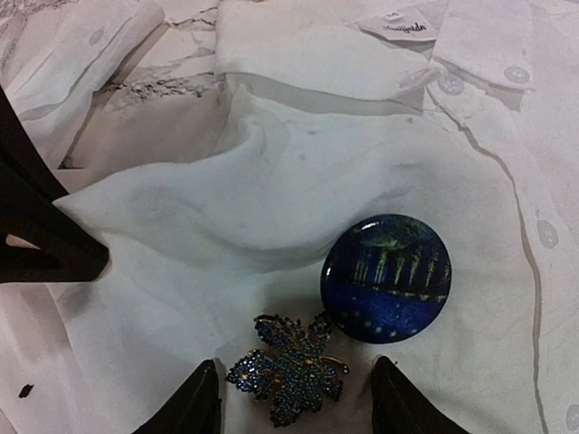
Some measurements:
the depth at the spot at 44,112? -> Around 13.4 centimeters.
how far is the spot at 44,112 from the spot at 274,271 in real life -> Approximately 16.3 centimeters.
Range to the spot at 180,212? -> I'd say 8.4 centimeters.
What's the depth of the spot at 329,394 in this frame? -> Somewhere near 8.8 centimeters.
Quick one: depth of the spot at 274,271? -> It's roughly 10.1 centimeters from the lens.
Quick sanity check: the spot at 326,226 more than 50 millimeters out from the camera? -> Yes
